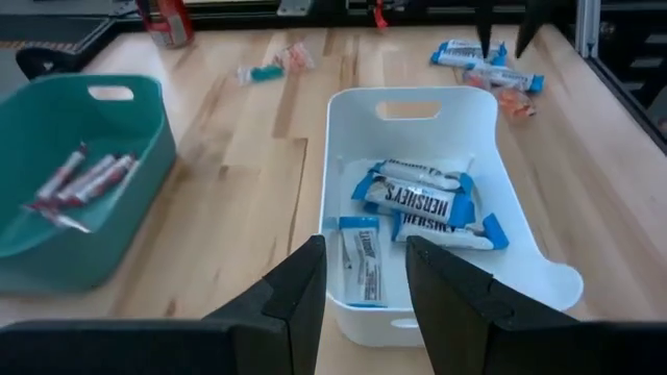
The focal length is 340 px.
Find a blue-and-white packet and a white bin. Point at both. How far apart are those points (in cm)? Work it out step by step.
Blue-and-white packet: pixel (360, 227), depth ≈ 27.8 cm
White bin: pixel (454, 135), depth ≈ 31.2 cm
Gap in the image plane ≈ 12.1 cm
Depth gap = 31.2 − 27.8 = 3.4 cm
Distance = √(gap in the image plane² + depth gap²) = √(12.1² + 3.4²) = 12.6 cm
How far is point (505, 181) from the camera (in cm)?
25.0
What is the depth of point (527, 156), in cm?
34.0
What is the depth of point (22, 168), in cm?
31.4
